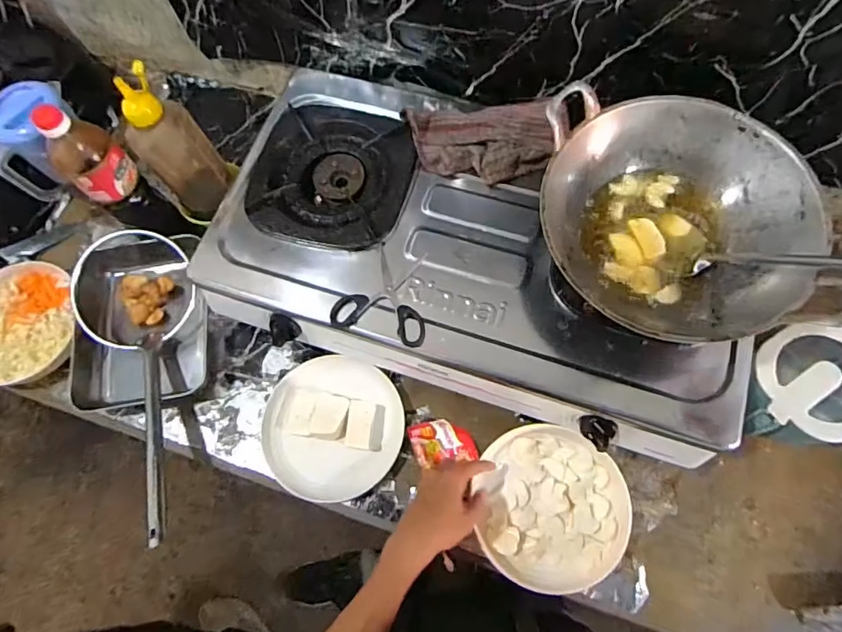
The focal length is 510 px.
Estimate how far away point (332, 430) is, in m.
0.668
